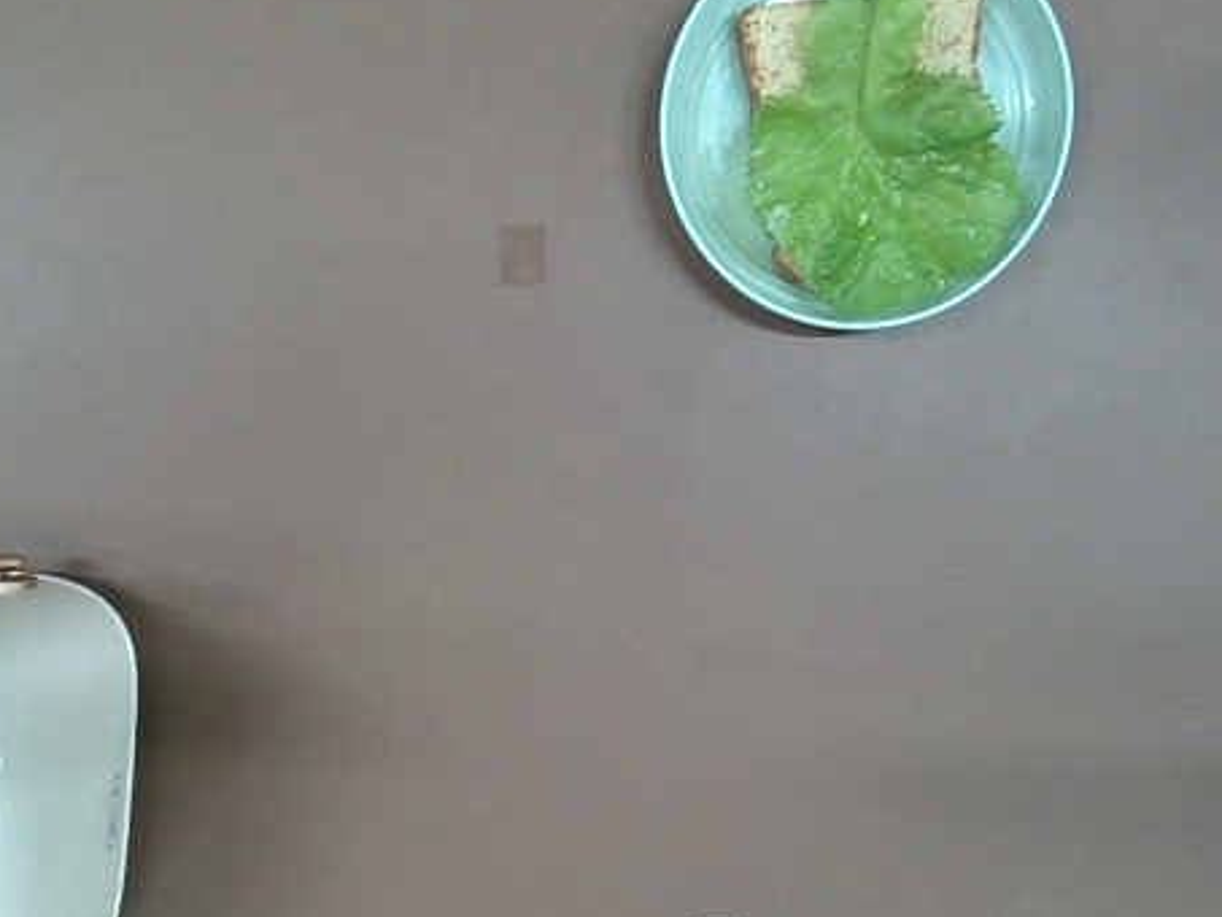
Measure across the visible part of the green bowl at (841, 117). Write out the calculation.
Real size ~ 19.7 cm
Endpoints: (662, 117), (1072, 117)
Size in the image = 1072 - 662 = 410 px
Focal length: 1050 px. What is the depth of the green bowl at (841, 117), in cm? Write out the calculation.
Depth = focal length * real size / size in the image = 1050 * 19.7 / 410 = 50.5 cm
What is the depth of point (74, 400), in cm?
56.3
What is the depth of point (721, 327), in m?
0.542
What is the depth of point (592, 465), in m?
0.554
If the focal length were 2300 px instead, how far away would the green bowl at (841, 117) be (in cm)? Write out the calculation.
Depth = focal length * real size / size in the image = 2300 * 19.7 / 410 = 110.5 cm
